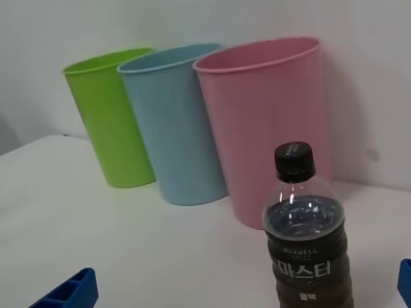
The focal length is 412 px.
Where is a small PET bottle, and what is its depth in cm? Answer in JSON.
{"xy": [306, 260], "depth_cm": 32.7}
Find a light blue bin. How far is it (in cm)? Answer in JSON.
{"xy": [179, 120], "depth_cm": 57.9}
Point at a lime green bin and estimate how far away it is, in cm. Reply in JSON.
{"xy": [108, 114], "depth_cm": 68.0}
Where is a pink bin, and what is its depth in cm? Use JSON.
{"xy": [270, 127], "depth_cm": 47.6}
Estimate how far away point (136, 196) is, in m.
0.709
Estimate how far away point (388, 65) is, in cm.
51.3
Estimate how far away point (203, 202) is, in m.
0.640
